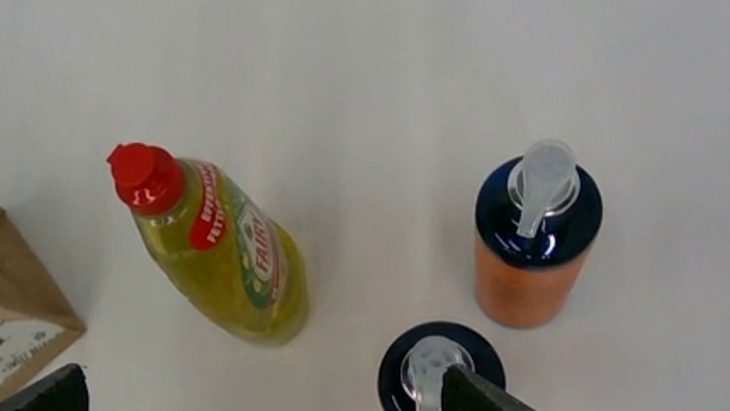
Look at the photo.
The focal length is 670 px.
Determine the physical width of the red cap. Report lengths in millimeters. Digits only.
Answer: 29
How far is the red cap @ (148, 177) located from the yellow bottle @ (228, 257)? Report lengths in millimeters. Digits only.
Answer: 68
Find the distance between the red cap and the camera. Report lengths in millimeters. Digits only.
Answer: 282
